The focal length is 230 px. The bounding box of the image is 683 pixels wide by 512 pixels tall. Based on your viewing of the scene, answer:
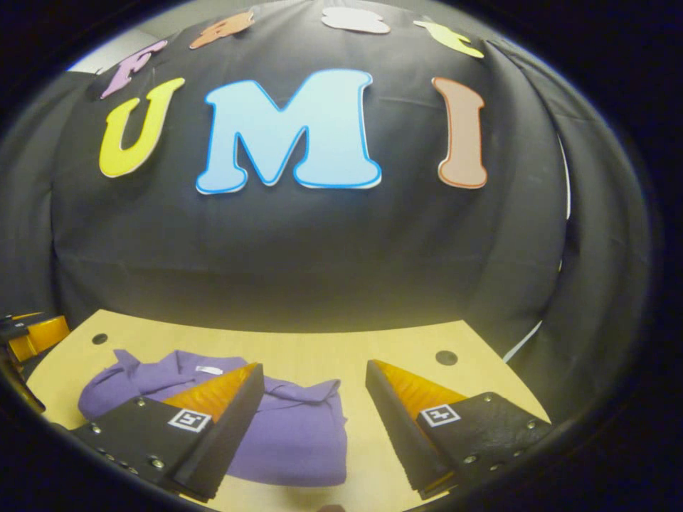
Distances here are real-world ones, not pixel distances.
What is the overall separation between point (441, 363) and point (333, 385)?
23.1 centimetres

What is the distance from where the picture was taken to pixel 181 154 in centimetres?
34.2

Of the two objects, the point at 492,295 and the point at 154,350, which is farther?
the point at 492,295

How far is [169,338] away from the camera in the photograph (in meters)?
0.386

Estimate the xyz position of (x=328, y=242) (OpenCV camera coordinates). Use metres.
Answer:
(-0.024, -0.029, 0.417)

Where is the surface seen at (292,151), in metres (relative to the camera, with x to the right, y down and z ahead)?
(-0.079, -0.209, 0.355)

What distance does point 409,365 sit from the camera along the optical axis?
0.395 m

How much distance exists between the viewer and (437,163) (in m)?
0.389

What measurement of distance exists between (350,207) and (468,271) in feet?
1.105

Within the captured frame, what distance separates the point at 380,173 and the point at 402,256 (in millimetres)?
186

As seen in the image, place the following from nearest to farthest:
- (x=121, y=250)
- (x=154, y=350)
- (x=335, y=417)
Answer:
(x=335, y=417) → (x=154, y=350) → (x=121, y=250)

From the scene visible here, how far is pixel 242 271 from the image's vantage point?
421mm

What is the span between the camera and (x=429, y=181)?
40.1 cm

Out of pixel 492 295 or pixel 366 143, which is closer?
pixel 366 143

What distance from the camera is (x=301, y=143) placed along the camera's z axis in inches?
13.80

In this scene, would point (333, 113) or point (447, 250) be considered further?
point (447, 250)

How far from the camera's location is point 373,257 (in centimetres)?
43.9

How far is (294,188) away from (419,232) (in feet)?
0.846

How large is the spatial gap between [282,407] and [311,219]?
0.366 metres

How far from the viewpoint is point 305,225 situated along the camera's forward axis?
1.319 feet

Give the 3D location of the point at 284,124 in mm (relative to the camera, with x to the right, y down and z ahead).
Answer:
(-92, -270, 339)

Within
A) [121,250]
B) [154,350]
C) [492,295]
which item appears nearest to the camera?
[154,350]

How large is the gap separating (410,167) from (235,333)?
54.2cm
